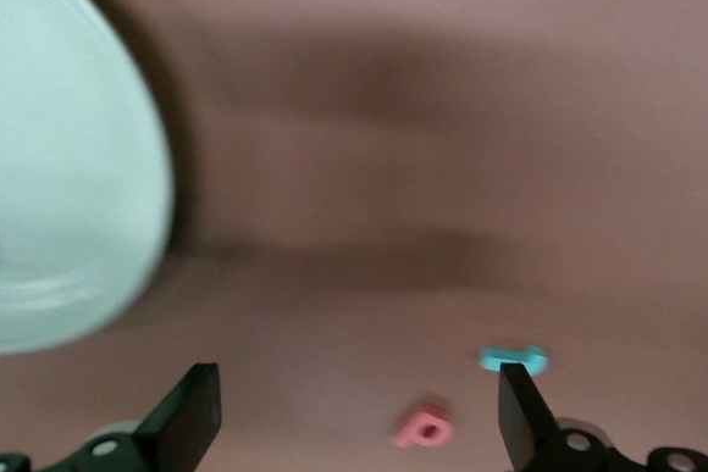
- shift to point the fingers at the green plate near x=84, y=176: Left: 0.126 m; up: 0.066 m
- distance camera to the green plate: 0.209 m
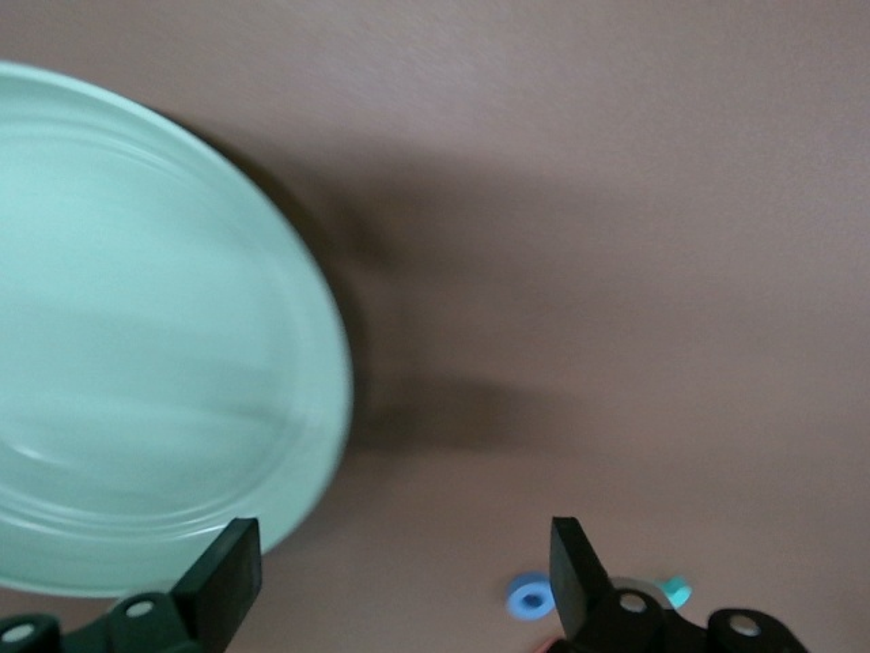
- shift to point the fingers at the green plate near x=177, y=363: Left: 0.092 m; up: 0.046 m
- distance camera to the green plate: 0.204 m
